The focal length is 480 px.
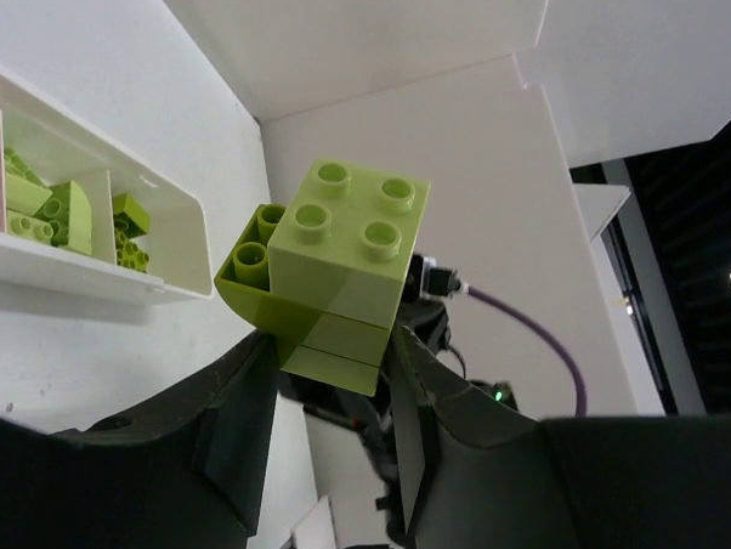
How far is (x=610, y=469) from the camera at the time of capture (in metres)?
0.032

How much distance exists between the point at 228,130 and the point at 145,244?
0.362 m

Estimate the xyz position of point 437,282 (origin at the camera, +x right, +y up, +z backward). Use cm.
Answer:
(5.7, -0.6, -37.5)

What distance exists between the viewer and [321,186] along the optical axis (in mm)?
112

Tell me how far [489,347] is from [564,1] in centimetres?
61.3

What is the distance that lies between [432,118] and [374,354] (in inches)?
33.41

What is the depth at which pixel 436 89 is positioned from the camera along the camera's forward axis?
0.916 meters

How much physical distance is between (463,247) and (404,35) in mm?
372

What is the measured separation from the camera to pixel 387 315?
0.113m

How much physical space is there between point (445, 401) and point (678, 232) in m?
3.965

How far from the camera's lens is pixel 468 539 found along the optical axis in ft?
0.196

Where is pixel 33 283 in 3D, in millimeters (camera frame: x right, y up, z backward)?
(-207, -6, -291)

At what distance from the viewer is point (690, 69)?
3.569 feet

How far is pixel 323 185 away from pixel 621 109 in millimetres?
1322

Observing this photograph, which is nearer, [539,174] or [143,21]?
[143,21]

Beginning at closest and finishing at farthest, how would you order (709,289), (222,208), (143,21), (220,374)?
(220,374), (143,21), (222,208), (709,289)

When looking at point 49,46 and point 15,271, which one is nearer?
point 15,271

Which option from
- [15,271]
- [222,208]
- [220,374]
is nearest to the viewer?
[220,374]

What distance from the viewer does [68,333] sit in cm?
32.3

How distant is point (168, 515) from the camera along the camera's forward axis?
0.197ft

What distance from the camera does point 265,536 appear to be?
0.548 m

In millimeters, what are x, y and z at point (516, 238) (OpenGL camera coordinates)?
(267, 63, -843)

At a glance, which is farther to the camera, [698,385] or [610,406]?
[698,385]
